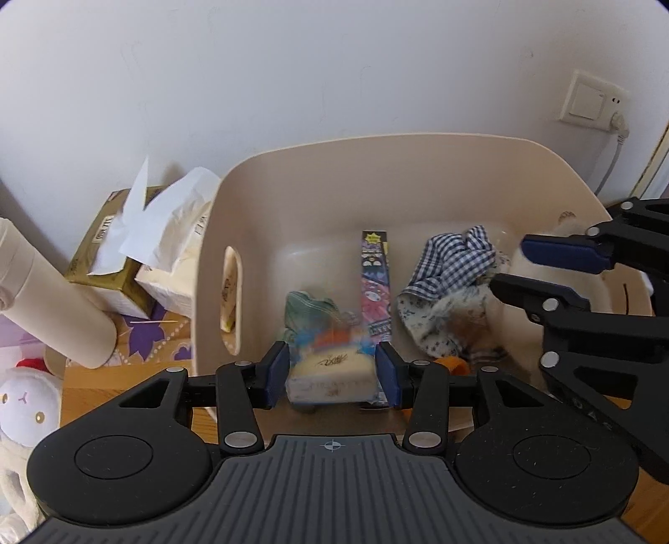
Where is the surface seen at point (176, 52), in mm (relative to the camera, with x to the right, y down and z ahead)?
(-133, -184, 181)

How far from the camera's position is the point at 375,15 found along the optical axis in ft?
0.718

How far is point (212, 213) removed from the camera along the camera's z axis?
0.188 m

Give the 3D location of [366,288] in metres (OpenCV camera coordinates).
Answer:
(0.023, 0.009, 0.254)

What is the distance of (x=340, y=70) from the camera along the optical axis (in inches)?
10.55

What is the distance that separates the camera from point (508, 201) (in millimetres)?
276

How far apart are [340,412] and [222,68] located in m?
0.304

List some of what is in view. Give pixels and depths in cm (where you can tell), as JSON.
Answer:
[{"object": "bin", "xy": [376, 168], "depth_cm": 24.0}, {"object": "blurred tissue pack", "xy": [330, 368]}]

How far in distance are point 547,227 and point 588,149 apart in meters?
0.308

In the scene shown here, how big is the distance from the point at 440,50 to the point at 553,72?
0.564ft

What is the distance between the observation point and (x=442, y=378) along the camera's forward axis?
0.088m

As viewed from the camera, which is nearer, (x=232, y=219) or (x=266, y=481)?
(x=266, y=481)

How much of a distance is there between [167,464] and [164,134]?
29.1cm

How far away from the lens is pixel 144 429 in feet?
0.188

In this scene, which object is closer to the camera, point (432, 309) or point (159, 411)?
point (159, 411)

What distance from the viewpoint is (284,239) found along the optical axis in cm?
27.8

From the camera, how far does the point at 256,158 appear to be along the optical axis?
20.9 cm

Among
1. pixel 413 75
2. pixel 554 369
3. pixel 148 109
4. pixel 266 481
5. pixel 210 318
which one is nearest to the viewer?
pixel 266 481
